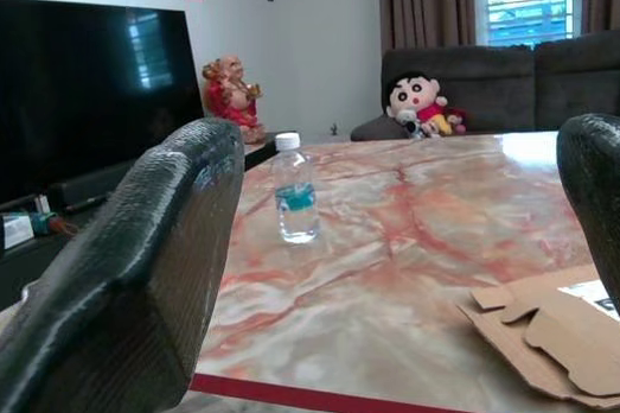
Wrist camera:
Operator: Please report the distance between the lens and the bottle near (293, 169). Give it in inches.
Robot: 23.6 inches.
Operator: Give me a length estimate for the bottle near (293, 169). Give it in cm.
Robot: 13.9 centimetres end to end.
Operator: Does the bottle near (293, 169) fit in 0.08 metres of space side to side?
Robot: yes
